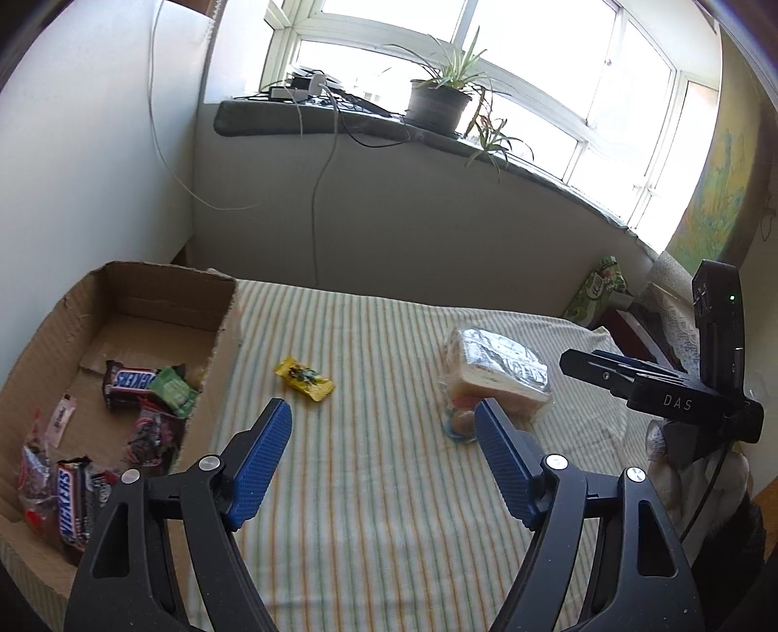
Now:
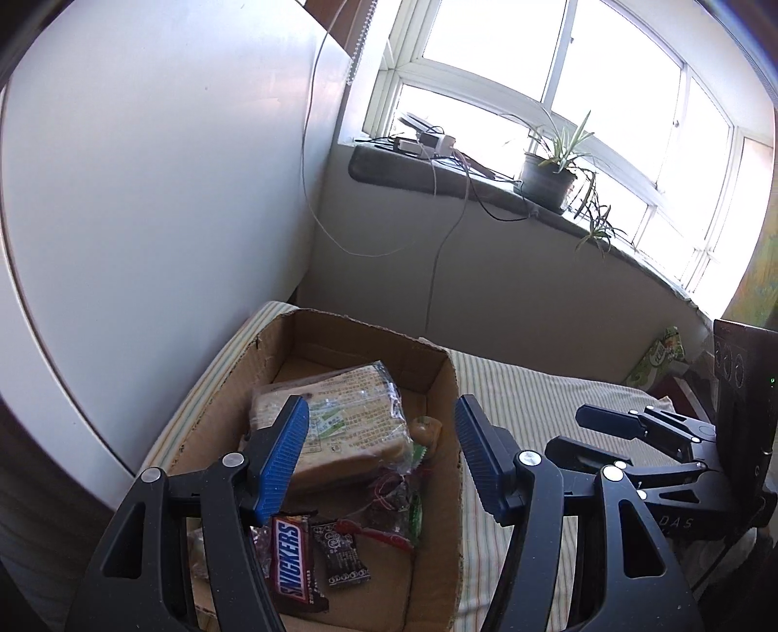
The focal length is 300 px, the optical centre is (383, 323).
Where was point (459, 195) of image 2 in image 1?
[328, 130]
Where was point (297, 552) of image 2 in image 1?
[69, 499]
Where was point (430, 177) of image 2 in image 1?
[295, 117]
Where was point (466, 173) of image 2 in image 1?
[334, 106]
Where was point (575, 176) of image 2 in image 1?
[469, 97]
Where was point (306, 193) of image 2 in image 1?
[166, 156]
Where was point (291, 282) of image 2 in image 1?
[167, 245]
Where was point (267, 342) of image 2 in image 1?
[78, 300]
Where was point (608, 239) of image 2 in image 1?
[505, 156]
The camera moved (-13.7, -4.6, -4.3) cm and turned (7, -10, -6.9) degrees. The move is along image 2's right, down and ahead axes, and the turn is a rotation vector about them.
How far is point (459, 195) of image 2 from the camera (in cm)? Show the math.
Same point in image 1: (328, 130)
Lens distortion: too large to triangulate
Depth by eye ≈ 58.8 cm
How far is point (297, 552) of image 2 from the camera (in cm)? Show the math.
Same point in image 1: (69, 499)
Lens distortion: too large to triangulate
Depth by eye ≈ 13.9 cm
